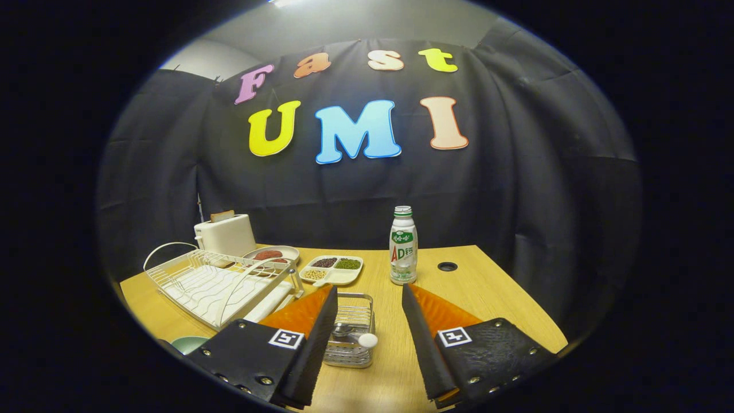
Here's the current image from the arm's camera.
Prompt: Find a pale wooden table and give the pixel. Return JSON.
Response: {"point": [494, 286]}

